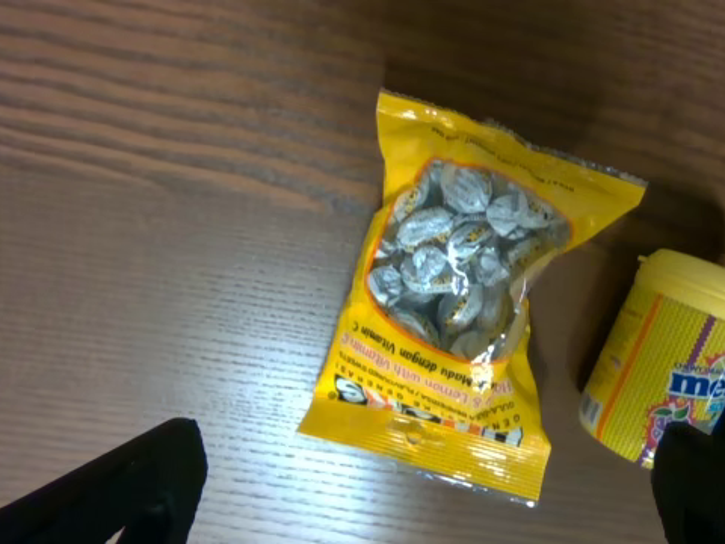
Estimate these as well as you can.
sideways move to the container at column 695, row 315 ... 11 cm right
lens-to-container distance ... 20 cm
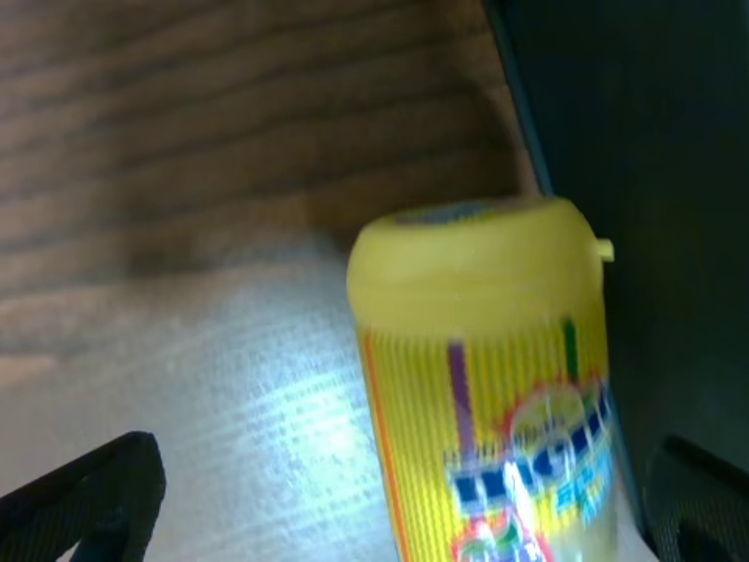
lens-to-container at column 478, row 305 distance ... 9 cm
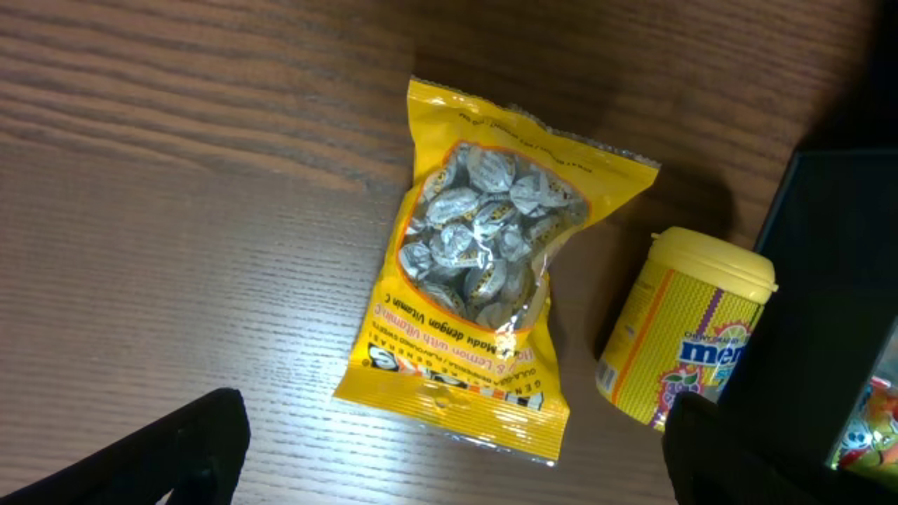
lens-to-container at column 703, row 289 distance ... 20 cm
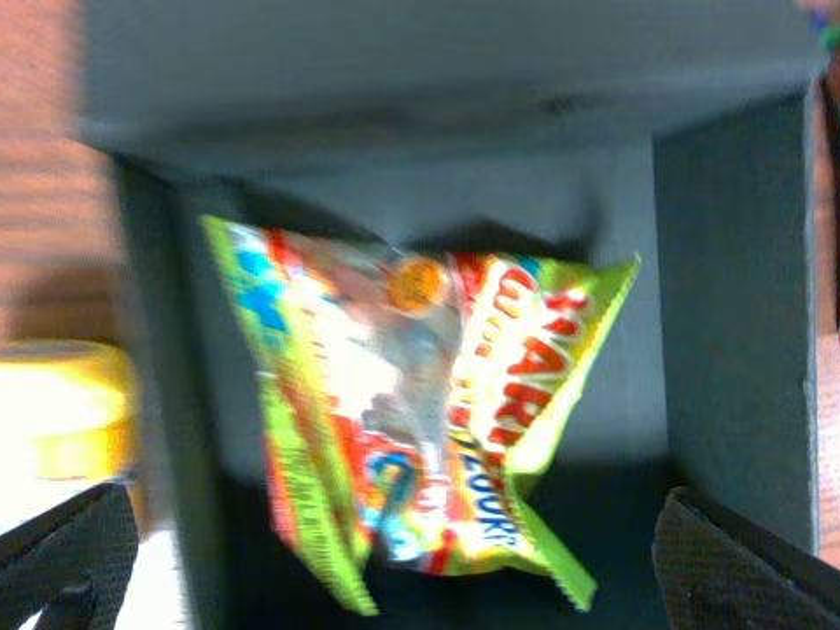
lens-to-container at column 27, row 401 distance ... 16 cm
